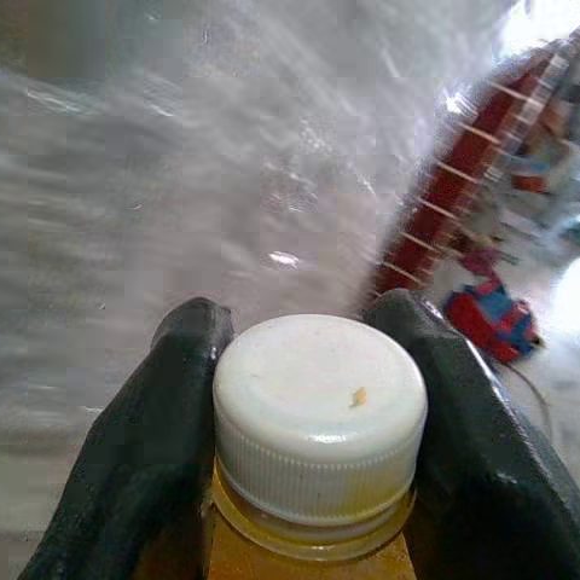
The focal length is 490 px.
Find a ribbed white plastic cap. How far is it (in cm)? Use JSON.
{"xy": [320, 398], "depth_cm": 6.2}
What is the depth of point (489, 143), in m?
0.523
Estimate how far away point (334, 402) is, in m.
0.061
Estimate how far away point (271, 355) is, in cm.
6.8
